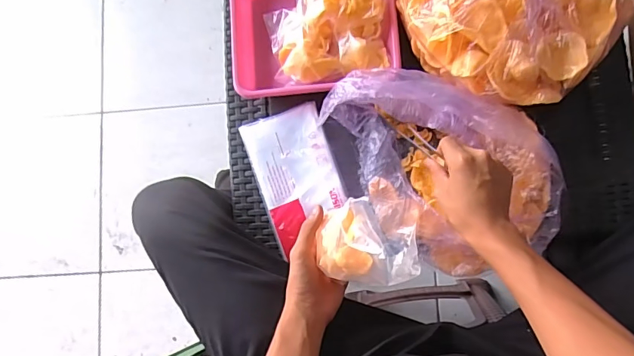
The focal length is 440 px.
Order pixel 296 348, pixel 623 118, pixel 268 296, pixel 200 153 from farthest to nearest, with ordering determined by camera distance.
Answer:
pixel 200 153
pixel 623 118
pixel 268 296
pixel 296 348

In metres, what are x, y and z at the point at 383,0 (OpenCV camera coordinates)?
(0.090, -0.233, 0.578)

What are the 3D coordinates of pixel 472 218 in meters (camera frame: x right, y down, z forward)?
(0.158, 0.041, 0.427)

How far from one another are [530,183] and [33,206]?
3.790 feet

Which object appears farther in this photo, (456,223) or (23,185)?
(23,185)

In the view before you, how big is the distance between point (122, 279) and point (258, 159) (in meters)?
0.689

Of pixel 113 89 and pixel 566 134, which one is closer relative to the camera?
pixel 566 134

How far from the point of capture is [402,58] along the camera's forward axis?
57.6 cm

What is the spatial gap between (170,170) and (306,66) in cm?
65.1

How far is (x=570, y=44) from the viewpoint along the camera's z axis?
0.457 metres

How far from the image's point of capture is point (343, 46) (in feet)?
1.904

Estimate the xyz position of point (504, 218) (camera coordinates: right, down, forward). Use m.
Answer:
(0.192, 0.041, 0.428)

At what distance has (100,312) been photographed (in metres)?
1.085

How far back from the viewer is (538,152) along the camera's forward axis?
497 millimetres

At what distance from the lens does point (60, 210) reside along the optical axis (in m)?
1.145

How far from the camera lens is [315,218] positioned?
482mm

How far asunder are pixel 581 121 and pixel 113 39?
44.23 inches

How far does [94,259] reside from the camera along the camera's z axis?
1.110 metres

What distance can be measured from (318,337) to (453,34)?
368 mm

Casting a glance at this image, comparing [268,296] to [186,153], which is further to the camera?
[186,153]

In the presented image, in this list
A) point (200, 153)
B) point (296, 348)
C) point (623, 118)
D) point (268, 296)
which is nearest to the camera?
point (296, 348)

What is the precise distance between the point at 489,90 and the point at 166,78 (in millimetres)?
930

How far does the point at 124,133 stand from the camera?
1.148 meters
